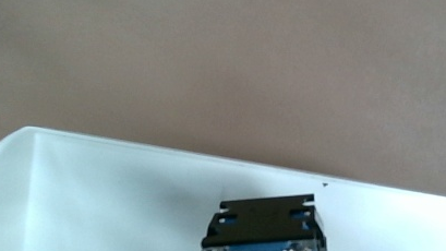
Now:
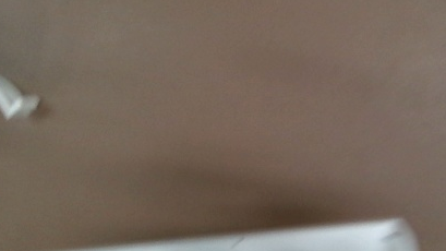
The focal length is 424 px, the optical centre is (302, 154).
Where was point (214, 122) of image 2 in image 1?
[272, 55]
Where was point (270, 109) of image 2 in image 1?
[339, 59]
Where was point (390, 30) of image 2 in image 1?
out of view
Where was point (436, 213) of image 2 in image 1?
out of view
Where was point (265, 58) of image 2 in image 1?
[350, 1]
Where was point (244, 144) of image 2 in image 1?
[299, 88]
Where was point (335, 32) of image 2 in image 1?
out of view
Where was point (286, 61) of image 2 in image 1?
[372, 12]
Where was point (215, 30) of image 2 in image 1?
out of view
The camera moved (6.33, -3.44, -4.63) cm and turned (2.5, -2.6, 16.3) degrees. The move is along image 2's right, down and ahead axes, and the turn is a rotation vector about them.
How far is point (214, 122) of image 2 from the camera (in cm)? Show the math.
Same point in image 1: (272, 55)
Lens distortion: small
Without the rotation = (272, 55) rotated by (-2.5, 2.6, -16.3) degrees = (268, 84)
Parallax in x = 268 − 214 = 54 px
Pixels from centre = 268 − 302 = -34 px
Depth = (focal length × move right − pixels from centre × move ahead) ÷ parallax = (424 × 6.33 − (-34) × (-4.63)) ÷ 54 = (2683.92 − 157.42) ÷ 54 = 2526.5 ÷ 54 = 46.8 cm
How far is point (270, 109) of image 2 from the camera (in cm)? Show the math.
Same point in image 1: (339, 59)
Lens distortion: small
Without the rotation = (339, 59) rotated by (-2.5, 2.6, -16.3) degrees = (332, 69)
Parallax in x = 332 − 270 = 62 px
Pixels from centre = 332 − 302 = 30 px
Depth = (focal length × move right − pixels from centre × move ahead) ÷ parallax = (424 × 6.33 − 30 × (-4.63)) ÷ 62 = (2683.92 − (-138.9)) ÷ 62 = 2822.82 ÷ 62 = 45.5 cm
